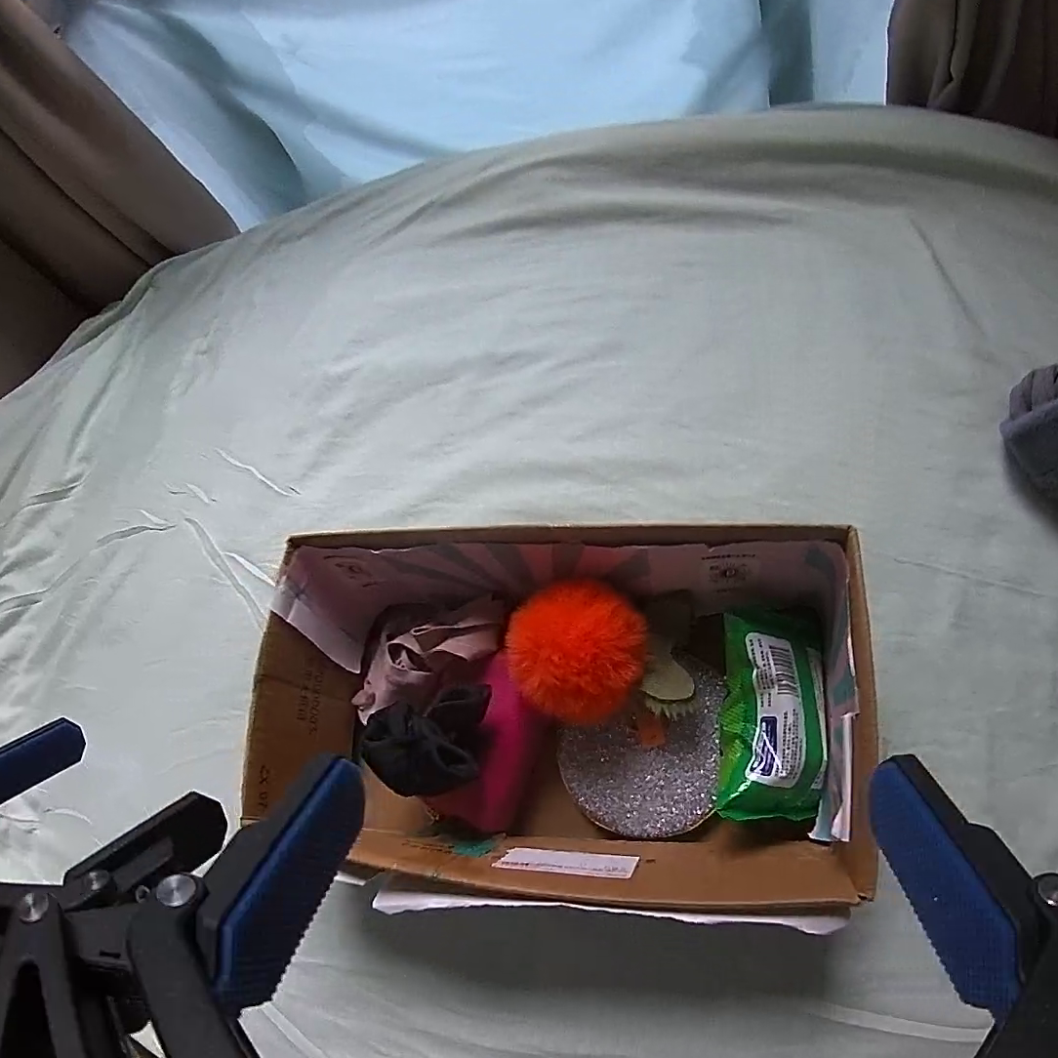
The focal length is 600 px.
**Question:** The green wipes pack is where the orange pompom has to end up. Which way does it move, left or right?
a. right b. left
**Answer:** a.

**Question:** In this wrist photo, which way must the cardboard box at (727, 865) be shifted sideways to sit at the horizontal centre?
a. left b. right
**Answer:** a.

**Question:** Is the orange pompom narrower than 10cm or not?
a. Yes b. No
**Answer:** a.

